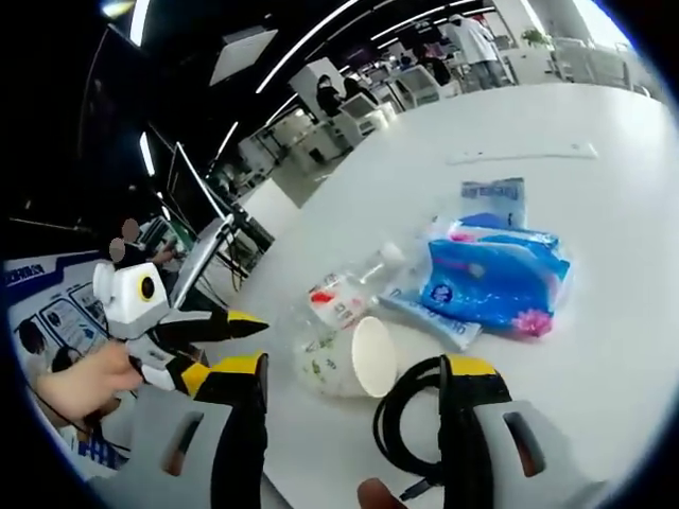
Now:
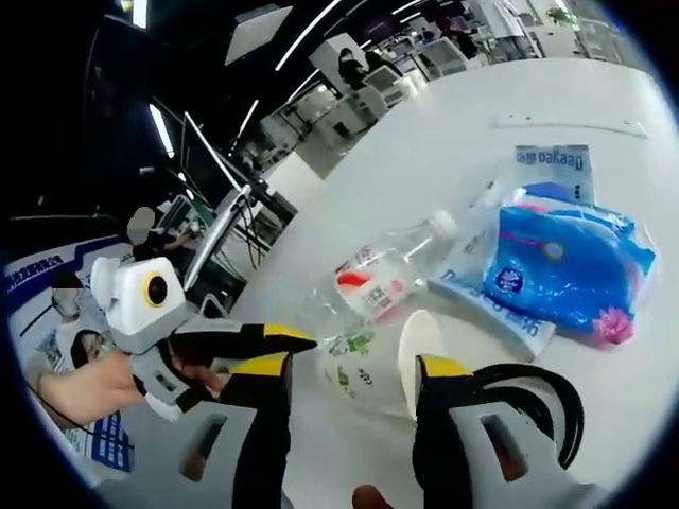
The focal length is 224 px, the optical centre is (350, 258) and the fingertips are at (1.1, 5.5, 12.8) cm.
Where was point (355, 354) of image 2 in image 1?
[324, 349]
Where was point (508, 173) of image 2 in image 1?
[453, 206]
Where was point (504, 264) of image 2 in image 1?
[437, 282]
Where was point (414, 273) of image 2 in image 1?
[369, 291]
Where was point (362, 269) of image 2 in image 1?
[329, 289]
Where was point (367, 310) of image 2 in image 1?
[334, 321]
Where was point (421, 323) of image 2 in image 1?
[372, 328]
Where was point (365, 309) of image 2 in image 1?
[332, 320]
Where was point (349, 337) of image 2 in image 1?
[321, 340]
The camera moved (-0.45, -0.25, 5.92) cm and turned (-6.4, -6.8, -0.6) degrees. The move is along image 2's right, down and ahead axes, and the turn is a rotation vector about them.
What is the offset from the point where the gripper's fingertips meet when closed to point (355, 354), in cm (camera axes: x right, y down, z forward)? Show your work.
In image 1: (324, 349)
Lens distortion: small
With the camera's turn undone = (324, 349) rotated by (6.4, 6.8, 0.6) degrees = (350, 320)
Parallax in y = 320 − 354 = -34 px
Pixels from centre = 320 − 258 = 62 px
Depth = (focal length × move down − pixels from centre × move ahead) ÷ parallax = (224 × (-0.25) − 62 × 5.92) ÷ (-34) = (-56 − 367.04) ÷ (-34) = -423.04 ÷ (-34) = 12.4 cm
Right of the camera ≈ 0.3 cm
Down from the camera ≈ 5.6 cm
Offset = (right, down, depth) − fingertips = (0.3, 5.6, 12.4) − (1.1, 5.5, 12.8) = (-0.8, 0.1, -0.4) cm
Between the fingers? yes
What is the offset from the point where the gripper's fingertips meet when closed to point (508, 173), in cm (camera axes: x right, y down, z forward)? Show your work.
In image 1: (453, 206)
Lens distortion: too large to triangulate
Depth by eye ≈ 18.9 cm
Right of the camera ≈ 17.5 cm
Down from the camera ≈ -9.4 cm
Offset = (right, down, depth) − fingertips = (17.5, -9.4, 18.9) − (1.1, 5.5, 12.8) = (16.4, -14.9, 6.1) cm
Between the fingers? no
